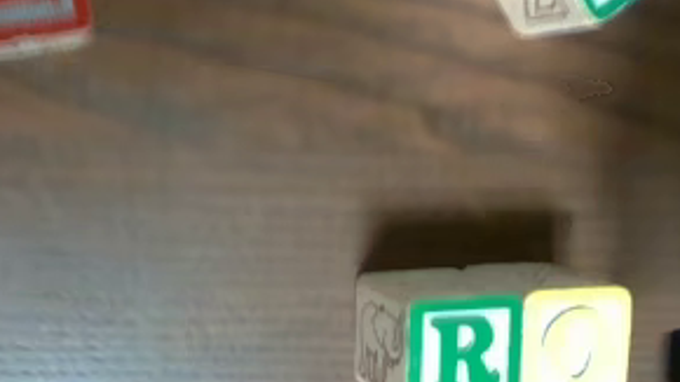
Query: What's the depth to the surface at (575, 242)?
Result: 23.6 cm
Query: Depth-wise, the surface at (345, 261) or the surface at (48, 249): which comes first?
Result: the surface at (48, 249)
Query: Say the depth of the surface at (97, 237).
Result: 18.2 cm
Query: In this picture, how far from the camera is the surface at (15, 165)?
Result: 17.2 cm
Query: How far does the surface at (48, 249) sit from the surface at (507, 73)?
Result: 13.2 cm
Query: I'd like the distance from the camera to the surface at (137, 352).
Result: 18.9 cm
